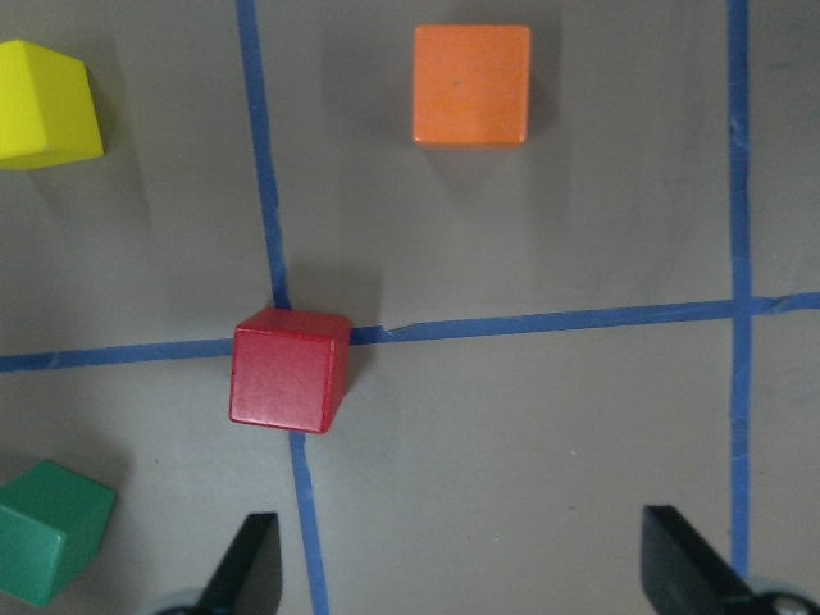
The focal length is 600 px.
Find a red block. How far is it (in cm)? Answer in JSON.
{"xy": [288, 374], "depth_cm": 28.4}
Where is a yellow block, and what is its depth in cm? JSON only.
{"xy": [49, 128], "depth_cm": 27.8}
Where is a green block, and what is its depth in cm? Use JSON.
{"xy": [55, 511], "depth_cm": 32.5}
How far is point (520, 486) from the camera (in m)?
0.341
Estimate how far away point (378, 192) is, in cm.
31.4
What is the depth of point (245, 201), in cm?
32.0
